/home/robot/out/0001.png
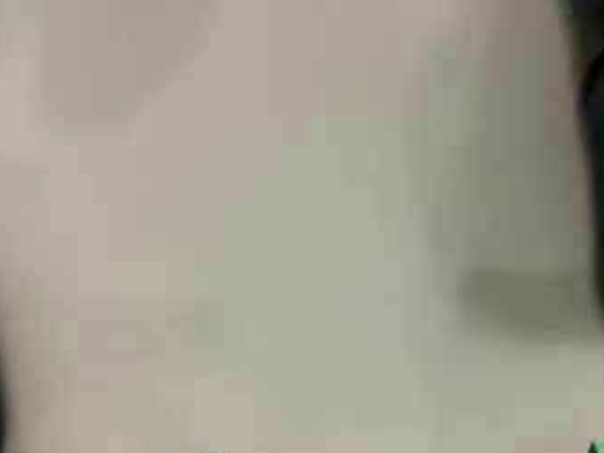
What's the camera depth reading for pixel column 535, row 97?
Roughly 30.0 centimeters from the viewpoint.
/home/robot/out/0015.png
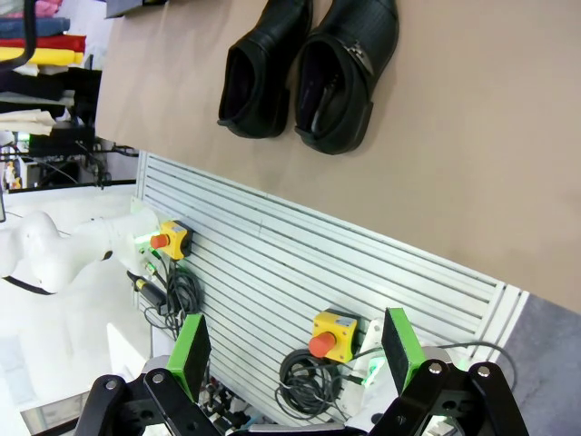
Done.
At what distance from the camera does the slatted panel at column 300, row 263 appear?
Maybe 66.3 centimeters.
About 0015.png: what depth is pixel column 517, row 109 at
29.5 centimeters.
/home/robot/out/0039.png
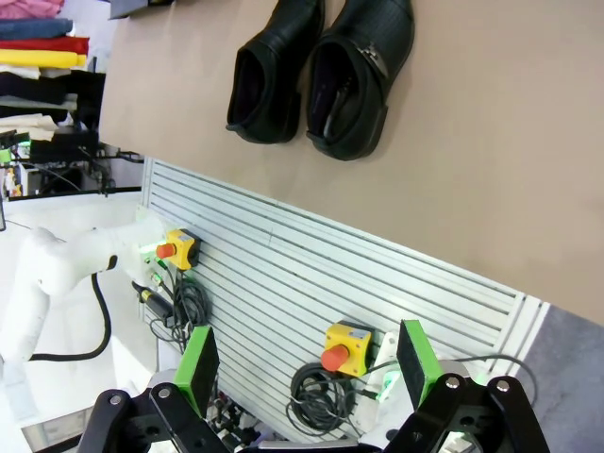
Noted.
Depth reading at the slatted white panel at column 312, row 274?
Looks like 66.3 centimeters.
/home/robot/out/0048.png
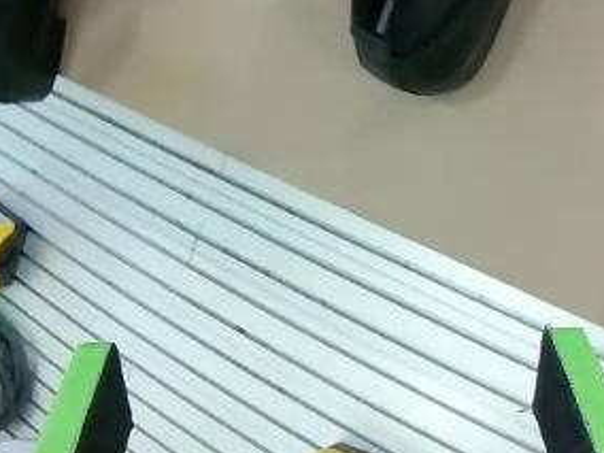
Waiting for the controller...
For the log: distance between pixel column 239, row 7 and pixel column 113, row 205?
The distance is about 31.1 centimeters.
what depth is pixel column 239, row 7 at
52.1 centimeters or so.
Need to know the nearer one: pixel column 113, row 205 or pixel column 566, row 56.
Pixel column 566, row 56 is closer.
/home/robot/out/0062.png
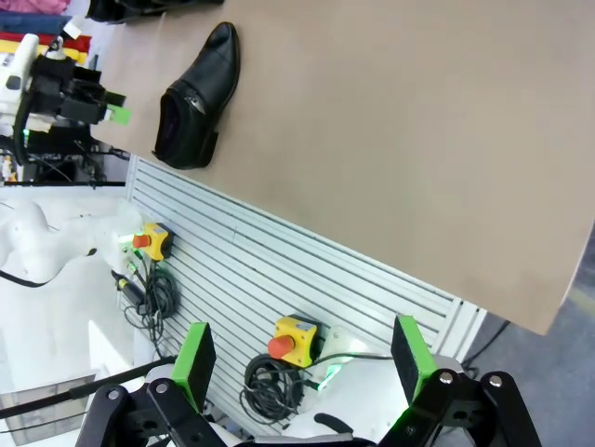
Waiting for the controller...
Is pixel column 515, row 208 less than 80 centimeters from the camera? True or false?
true
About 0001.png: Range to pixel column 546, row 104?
That's 29.8 centimeters.
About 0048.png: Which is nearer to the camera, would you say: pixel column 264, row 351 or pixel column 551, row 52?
Going with pixel column 551, row 52.
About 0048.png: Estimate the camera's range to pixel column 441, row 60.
It's about 38.5 centimeters away.
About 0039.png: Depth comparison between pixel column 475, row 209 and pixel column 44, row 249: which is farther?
Pixel column 44, row 249 is further away.
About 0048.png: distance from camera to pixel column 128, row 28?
About 57.0 centimeters from the camera.
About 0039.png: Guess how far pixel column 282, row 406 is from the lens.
Estimated at 77.1 centimeters.
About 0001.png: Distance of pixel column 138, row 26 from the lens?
36.7 centimeters from the camera.
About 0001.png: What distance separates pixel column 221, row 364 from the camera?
Pixel column 221, row 364 sits about 35.8 centimeters away.
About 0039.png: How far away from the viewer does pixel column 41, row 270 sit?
60.7 centimeters.
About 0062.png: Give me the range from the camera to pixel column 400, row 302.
Estimated at 55.3 centimeters.
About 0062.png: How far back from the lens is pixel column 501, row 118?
Pixel column 501, row 118 sits about 32.8 centimeters away.
